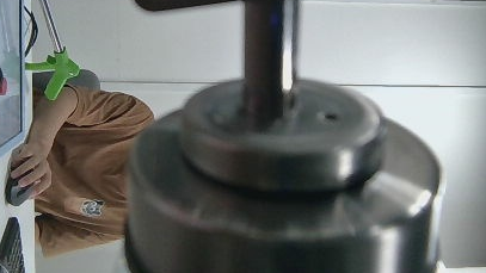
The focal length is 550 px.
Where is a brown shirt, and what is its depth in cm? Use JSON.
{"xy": [81, 210], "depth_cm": 158.1}
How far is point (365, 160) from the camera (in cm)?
16.1
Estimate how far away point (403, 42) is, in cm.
269.0
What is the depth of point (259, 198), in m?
0.158
